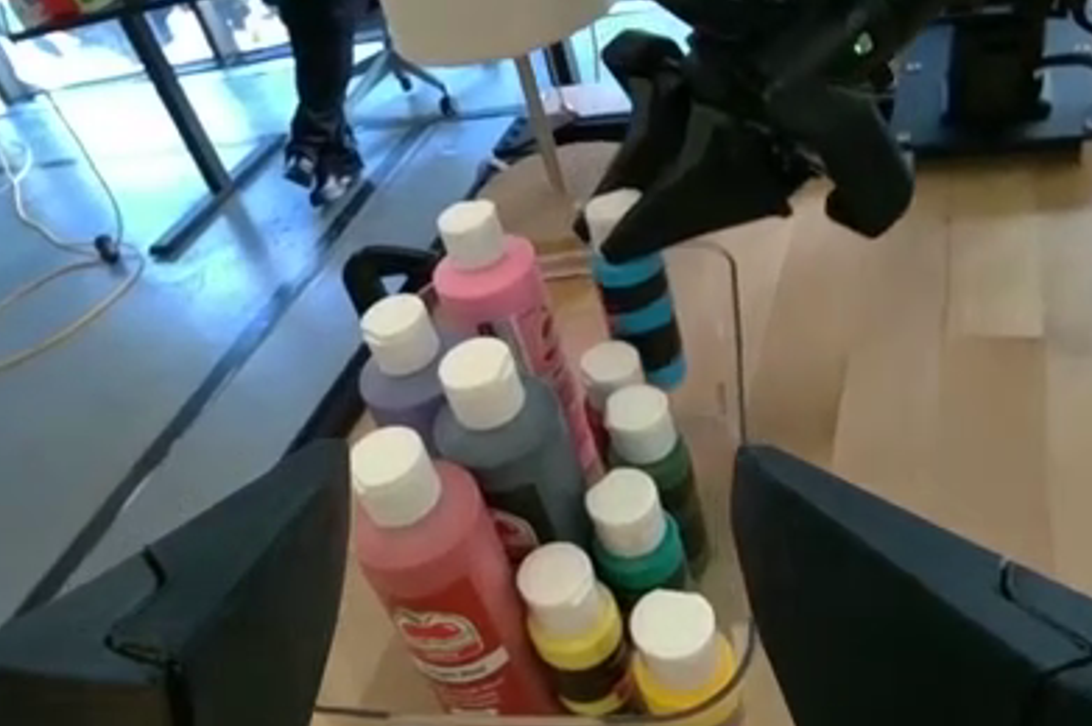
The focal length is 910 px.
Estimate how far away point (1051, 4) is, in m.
0.534
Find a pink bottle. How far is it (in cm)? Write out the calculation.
Pixel: (431, 554)
Edges: (387, 606), (504, 554)
Apparent size = √((504 - 387)² + (606 - 554)²) = 128 px
Actual size ≈ 4.5 cm
Distance = focal length × actual size / apparent size = 910 × 4.5 / 128 = 32.0 cm
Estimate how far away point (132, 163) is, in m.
3.573
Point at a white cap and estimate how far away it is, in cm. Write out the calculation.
Pixel: (395, 473)
Edges: (372, 433), (414, 524)
Apparent size = √((414 - 372)² + (524 - 433)²) = 100 px
Actual size ≈ 3.4 cm
Distance = focal length × actual size / apparent size = 910 × 3.4 / 100 = 30.9 cm
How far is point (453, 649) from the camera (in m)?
0.324
